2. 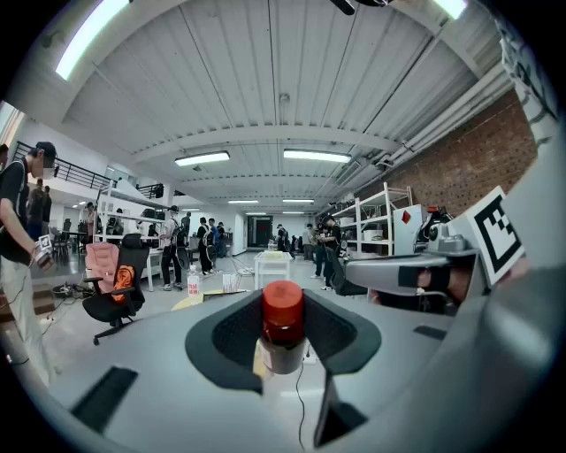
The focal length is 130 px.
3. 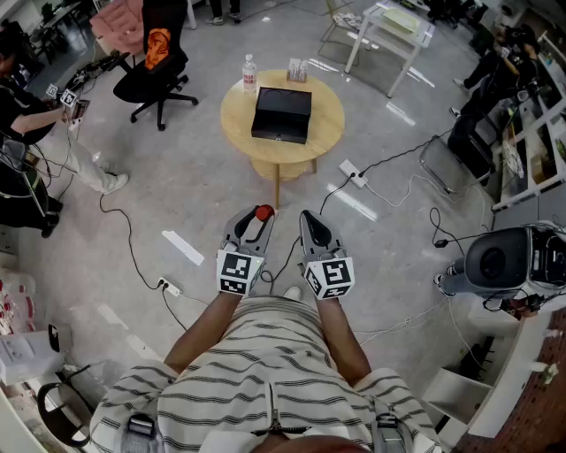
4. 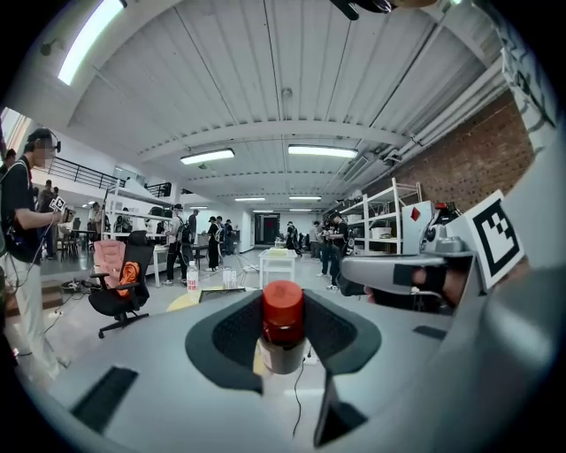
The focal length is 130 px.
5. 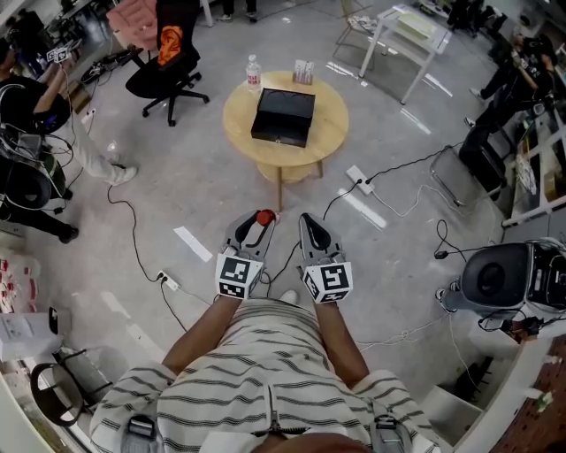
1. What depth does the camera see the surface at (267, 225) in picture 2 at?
It's about 5.5 m away.
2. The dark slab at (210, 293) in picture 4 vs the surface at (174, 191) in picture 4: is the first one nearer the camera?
yes
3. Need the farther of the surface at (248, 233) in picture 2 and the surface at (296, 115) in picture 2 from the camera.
The surface at (248, 233) in picture 2 lies farther out.
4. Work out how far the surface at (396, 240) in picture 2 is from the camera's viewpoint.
Its depth is about 1.7 m.
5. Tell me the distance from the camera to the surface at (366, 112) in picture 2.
Estimated at 1.5 m.
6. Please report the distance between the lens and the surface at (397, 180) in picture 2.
2.2 m from the camera.
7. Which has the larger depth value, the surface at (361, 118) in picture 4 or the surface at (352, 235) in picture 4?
Probably the surface at (352, 235) in picture 4.
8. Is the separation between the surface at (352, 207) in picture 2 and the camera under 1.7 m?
no
